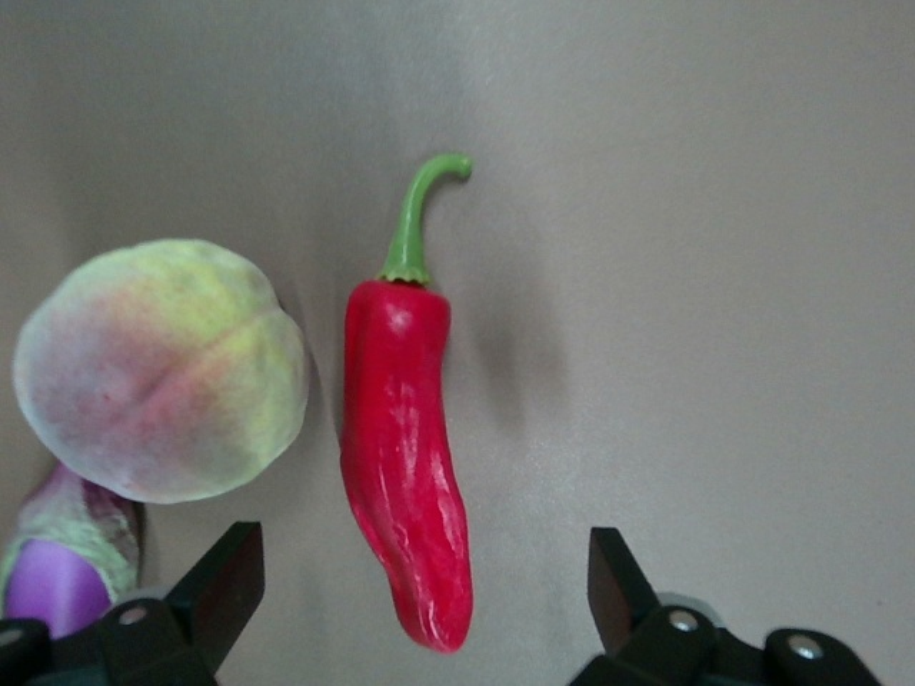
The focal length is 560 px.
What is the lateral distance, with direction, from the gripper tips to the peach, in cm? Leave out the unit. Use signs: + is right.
-6.3
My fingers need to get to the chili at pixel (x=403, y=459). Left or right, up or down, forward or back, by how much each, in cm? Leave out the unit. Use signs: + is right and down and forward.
(-0.7, -3.0, 0.1)
